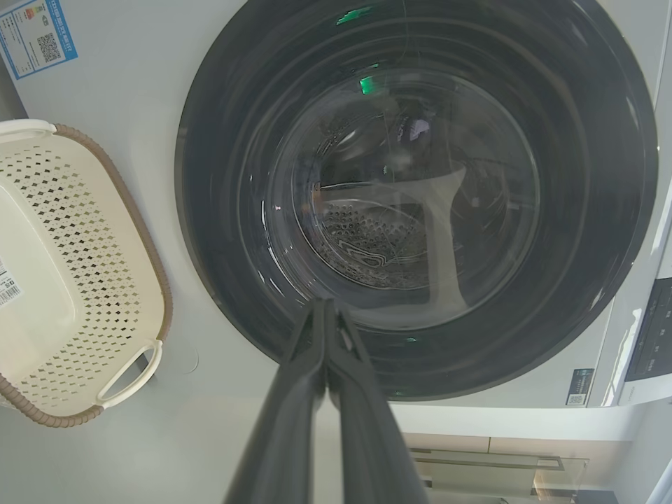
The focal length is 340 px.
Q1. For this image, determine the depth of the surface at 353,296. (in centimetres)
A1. 44.1 centimetres, roughly.

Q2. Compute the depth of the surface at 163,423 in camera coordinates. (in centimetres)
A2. I'd say 62.1 centimetres.

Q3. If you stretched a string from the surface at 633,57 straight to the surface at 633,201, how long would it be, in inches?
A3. My estimate is 4.6 inches.

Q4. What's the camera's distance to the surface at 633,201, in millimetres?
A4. Maybe 301 millimetres.

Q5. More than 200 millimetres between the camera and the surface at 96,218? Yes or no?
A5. Yes.

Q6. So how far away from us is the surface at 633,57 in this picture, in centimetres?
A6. Somewhere near 25.6 centimetres.

